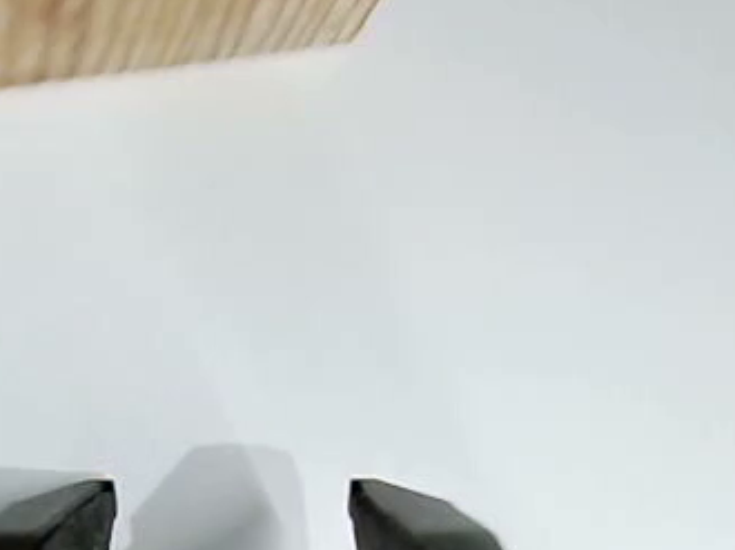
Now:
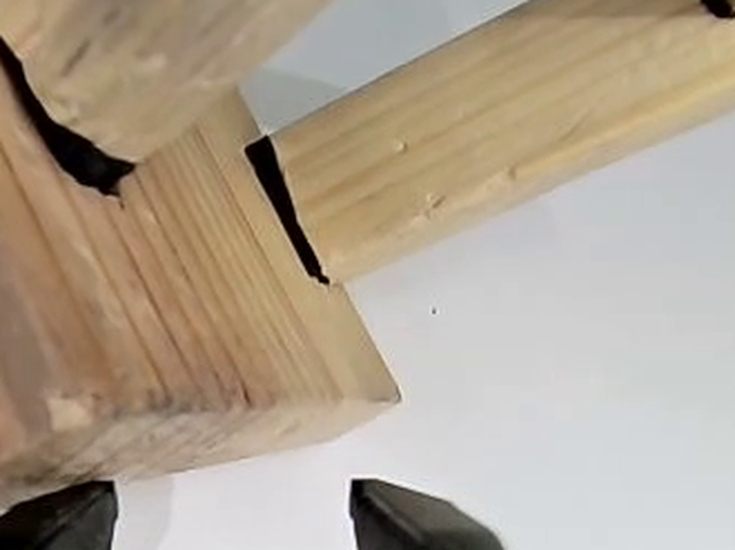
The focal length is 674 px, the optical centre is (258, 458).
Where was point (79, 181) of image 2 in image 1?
out of view
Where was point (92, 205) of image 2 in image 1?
out of view
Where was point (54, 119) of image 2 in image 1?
out of view
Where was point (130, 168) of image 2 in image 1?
out of view
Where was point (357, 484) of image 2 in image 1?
on the gripper
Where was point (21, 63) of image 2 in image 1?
out of view
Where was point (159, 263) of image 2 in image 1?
out of view
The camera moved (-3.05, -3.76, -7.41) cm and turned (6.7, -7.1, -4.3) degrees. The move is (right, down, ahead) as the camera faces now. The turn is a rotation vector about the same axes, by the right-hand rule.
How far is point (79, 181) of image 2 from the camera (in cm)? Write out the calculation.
Match in image 1: out of view, so can't triangulate
Depth ≈ 8.4 cm
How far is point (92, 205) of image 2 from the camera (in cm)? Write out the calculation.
Match in image 1: out of view, so can't triangulate
Depth ≈ 8.5 cm
